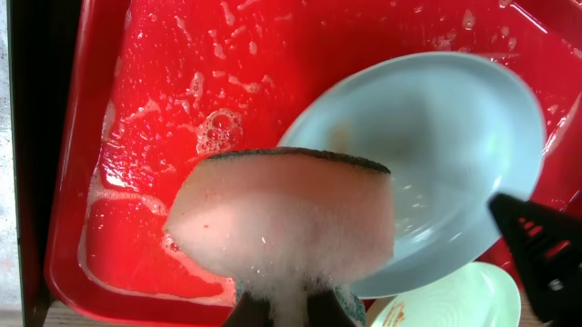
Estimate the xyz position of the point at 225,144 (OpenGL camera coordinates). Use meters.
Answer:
(-0.038, 0.012, -0.174)

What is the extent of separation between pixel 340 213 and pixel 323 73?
113 millimetres

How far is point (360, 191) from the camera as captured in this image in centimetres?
7.8

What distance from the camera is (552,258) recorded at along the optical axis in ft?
0.60

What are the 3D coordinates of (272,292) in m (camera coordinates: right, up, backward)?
(-0.004, -0.029, -0.067)

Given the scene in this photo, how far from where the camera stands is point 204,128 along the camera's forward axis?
166mm

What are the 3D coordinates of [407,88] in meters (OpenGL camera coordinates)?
(0.067, 0.044, -0.169)

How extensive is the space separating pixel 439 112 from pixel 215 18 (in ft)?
0.45

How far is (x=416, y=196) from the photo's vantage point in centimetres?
21.1

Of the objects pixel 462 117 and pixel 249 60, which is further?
pixel 462 117

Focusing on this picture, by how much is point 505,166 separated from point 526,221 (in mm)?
40

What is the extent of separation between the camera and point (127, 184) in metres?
0.17

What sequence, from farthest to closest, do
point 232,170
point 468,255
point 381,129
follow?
1. point 468,255
2. point 381,129
3. point 232,170

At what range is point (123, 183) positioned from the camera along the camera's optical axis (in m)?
0.17

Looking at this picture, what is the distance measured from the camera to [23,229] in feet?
0.43

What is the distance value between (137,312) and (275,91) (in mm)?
180

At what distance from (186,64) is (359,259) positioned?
12.8 centimetres

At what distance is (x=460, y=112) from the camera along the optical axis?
0.594 ft

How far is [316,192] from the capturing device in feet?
0.24

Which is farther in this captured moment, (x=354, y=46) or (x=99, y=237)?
(x=99, y=237)

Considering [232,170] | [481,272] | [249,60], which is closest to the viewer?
[232,170]

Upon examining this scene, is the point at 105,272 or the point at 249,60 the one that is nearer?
the point at 249,60

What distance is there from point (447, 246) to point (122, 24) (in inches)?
9.94
